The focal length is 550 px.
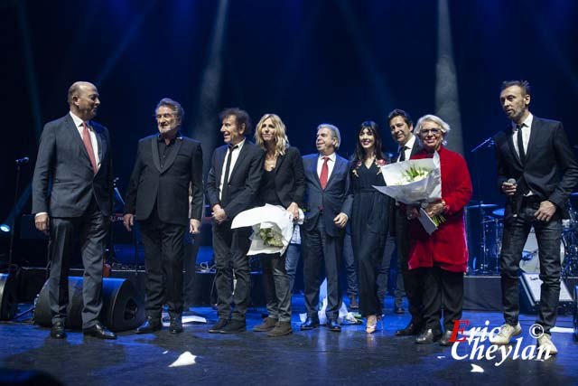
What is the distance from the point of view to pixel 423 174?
11.9 ft

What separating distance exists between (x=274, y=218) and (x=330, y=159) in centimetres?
86

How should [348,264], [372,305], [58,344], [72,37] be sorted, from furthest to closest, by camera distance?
[72,37] → [348,264] → [372,305] → [58,344]

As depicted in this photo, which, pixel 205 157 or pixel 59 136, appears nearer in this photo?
pixel 59 136

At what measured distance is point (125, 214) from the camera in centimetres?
427

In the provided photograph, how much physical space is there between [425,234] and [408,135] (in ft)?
2.97

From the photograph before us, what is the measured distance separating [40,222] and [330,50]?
19.9ft

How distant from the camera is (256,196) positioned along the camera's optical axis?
14.4 feet

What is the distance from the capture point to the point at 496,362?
3.11 meters

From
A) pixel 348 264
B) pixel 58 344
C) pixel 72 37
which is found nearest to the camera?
pixel 58 344

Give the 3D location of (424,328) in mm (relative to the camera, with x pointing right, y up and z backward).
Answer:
(961, -965, -3924)

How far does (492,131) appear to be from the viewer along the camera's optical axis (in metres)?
8.52

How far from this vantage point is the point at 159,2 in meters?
8.54

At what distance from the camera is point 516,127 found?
3715 millimetres

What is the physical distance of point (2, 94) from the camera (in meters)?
7.84

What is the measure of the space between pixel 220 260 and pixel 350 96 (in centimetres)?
521

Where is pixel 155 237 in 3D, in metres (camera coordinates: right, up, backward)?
(-1.04, -0.34, -4.29)

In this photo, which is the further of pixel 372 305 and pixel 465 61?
pixel 465 61

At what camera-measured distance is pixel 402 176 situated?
368cm

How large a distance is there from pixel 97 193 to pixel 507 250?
291 centimetres

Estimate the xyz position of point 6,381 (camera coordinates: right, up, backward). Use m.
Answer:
(-0.46, -0.31, -0.90)

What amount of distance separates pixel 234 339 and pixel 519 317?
313 centimetres

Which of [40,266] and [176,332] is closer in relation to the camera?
[176,332]
